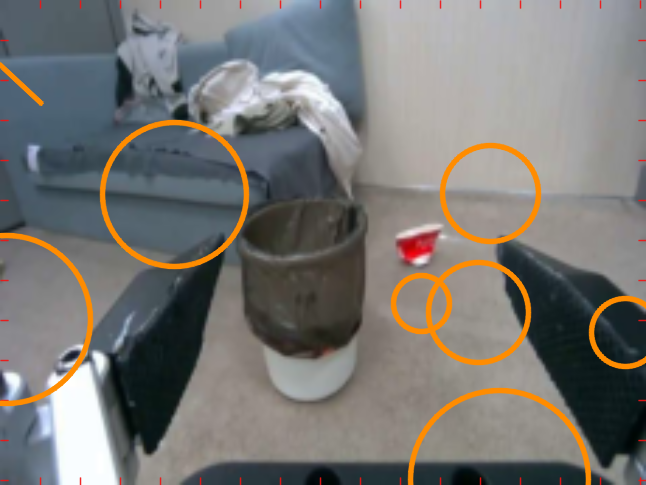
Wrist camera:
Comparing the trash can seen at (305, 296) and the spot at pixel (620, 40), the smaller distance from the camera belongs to the trash can seen at (305, 296).
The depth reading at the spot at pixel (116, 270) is 1131 mm.
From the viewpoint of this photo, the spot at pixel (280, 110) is 1235 mm away.
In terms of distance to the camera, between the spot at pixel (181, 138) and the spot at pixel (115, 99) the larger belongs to the spot at pixel (115, 99).
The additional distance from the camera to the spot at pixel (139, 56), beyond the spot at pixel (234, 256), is 619 mm.
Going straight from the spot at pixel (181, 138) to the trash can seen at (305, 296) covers 941 mm.
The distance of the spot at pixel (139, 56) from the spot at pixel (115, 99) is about 218 mm.
